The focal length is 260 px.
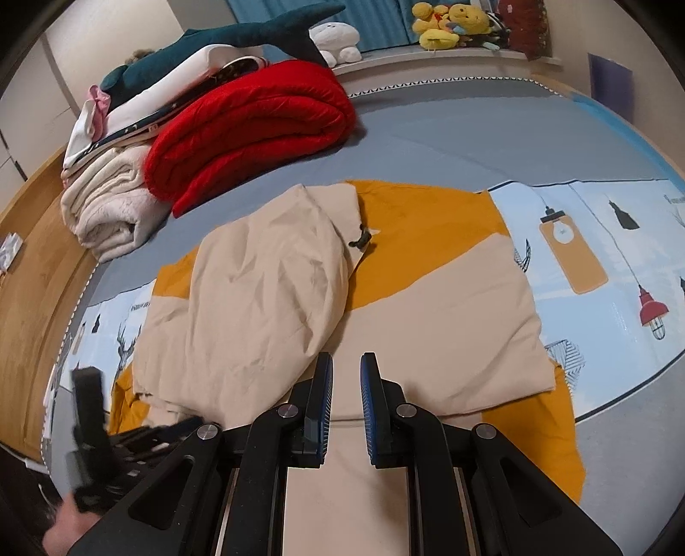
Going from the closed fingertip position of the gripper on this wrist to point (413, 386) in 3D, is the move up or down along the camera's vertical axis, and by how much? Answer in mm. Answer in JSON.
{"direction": "down", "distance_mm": 46}

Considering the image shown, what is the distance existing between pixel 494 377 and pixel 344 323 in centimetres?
15.7

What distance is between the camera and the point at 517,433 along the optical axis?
0.504 ft

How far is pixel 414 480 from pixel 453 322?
0.189 m

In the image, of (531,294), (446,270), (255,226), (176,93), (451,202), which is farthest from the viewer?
(176,93)

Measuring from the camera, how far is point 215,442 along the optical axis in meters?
0.062

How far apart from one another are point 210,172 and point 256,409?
57.4 cm

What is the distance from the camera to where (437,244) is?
11.06 inches

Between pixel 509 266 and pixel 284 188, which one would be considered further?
pixel 284 188

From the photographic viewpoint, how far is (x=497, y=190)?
32.1 centimetres

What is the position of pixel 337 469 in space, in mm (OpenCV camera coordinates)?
(-6, 152, 186)

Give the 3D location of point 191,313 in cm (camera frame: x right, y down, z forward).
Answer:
(-21.3, 3.4, 32.4)

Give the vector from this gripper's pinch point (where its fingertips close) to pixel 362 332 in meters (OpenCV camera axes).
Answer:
(0.017, 0.006, 0.131)

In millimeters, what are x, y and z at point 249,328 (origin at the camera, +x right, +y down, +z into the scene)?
(-106, 44, 283)

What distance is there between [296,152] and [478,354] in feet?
1.817

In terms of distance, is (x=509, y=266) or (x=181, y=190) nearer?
(x=509, y=266)

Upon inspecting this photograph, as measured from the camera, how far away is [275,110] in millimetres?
439

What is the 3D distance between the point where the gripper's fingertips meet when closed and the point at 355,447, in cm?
11.7

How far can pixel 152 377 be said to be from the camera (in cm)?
29.3

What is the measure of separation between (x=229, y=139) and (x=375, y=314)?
1.728 feet

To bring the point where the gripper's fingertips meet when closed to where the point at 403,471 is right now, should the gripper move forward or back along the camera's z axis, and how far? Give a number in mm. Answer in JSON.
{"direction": "forward", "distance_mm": 41}

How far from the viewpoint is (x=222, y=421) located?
241 mm

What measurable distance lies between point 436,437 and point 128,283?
79.4cm

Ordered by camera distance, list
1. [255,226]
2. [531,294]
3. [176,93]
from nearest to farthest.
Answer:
[531,294]
[255,226]
[176,93]

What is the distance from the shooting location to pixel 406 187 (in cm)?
36.9

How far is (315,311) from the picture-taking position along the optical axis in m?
0.267
